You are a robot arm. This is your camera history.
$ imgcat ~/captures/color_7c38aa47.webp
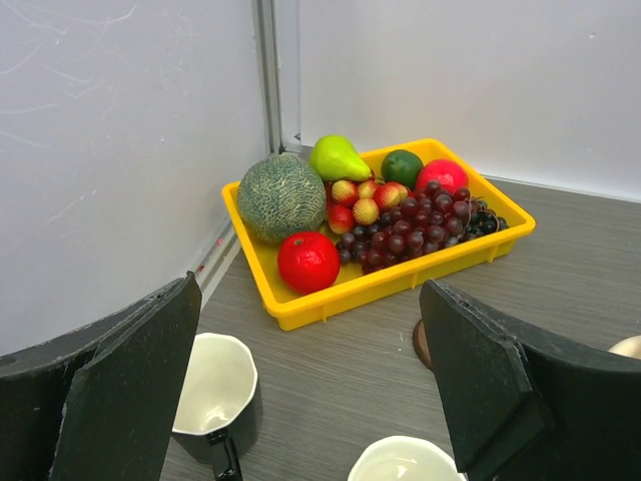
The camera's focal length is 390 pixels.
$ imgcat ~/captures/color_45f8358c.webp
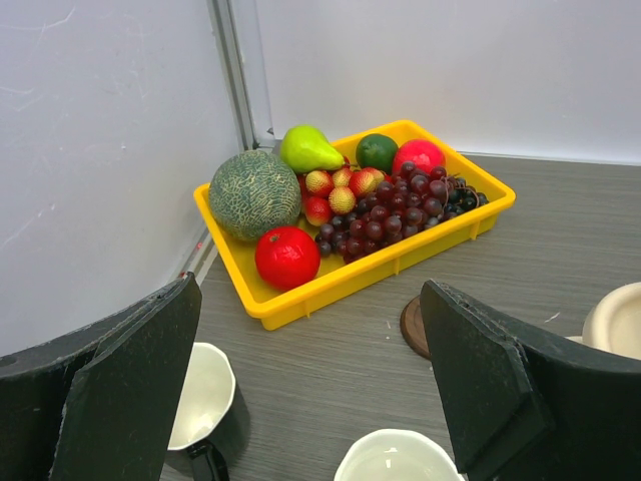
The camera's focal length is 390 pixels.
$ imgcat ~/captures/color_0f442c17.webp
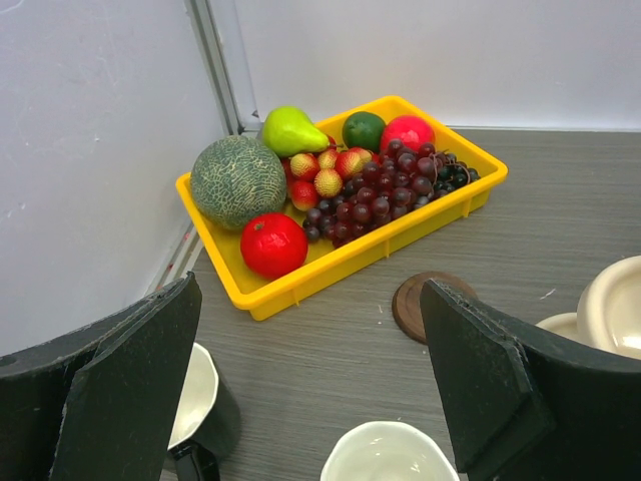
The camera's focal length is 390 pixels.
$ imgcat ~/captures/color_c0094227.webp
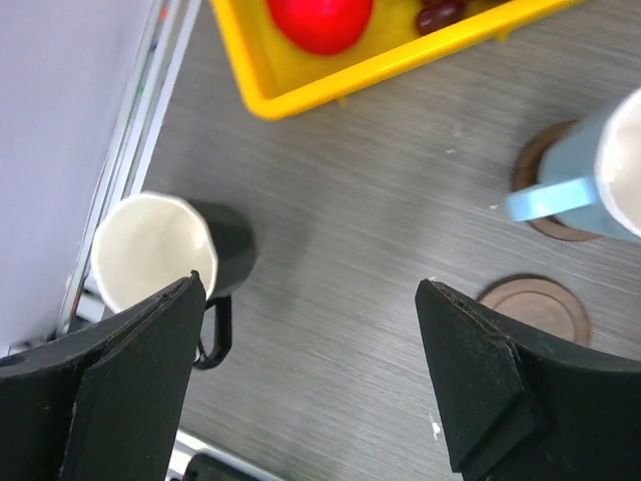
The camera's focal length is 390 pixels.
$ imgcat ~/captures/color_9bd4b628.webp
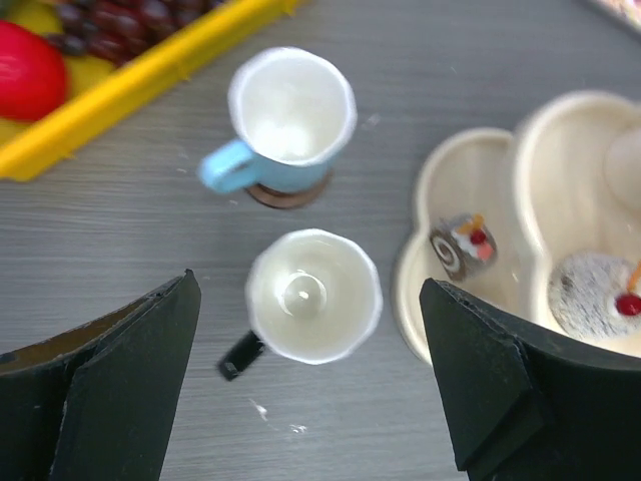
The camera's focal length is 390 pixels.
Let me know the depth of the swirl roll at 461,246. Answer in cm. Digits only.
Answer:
33.3
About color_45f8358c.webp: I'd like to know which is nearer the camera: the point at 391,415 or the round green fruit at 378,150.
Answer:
point at 391,415
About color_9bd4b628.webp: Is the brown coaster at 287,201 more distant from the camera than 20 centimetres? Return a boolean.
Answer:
True
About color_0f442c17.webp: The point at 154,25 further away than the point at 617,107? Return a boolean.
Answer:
False
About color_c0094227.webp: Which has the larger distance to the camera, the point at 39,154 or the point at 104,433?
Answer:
point at 39,154
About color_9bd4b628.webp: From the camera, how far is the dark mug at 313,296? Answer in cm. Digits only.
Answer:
36.0
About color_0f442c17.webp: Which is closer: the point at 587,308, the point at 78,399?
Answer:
point at 78,399
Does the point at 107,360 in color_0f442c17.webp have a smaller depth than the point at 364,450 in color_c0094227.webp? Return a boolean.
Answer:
True
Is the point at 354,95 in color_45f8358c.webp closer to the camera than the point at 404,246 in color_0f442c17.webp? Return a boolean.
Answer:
False
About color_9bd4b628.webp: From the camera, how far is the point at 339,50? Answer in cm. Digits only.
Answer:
40.4
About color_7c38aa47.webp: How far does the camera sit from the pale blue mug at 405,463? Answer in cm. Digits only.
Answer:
26.8
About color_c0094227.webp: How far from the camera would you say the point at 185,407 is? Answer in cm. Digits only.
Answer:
36.3
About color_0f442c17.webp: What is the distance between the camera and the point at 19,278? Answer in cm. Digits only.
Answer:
35.1
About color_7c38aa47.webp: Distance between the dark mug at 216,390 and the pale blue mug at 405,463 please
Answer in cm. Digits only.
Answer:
18.1
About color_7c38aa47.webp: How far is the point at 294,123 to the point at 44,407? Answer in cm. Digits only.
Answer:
74.9
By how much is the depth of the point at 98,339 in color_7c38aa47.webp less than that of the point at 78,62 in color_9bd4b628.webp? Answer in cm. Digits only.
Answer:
27.0
